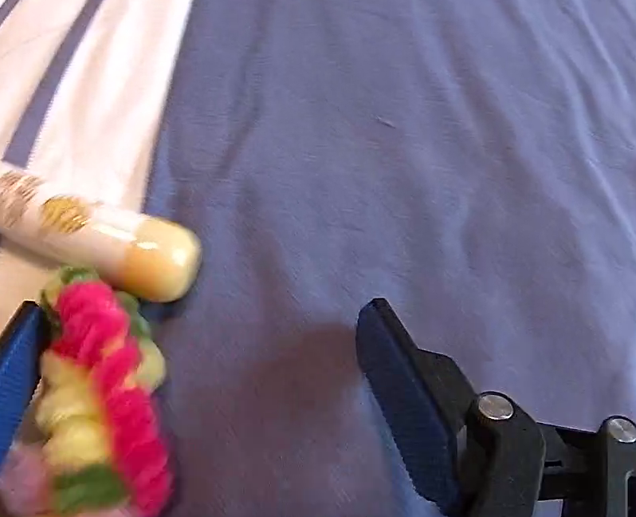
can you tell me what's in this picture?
a black and blue gripper is over a blue and white cloth, with a fuzzy twisted multicolored item and a pale cylinder with a yellowish end on the left.
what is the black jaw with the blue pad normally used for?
gripping and picking things up
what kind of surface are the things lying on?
wrinkled blue and white fabric
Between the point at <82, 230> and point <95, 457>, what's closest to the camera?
Point <95, 457>
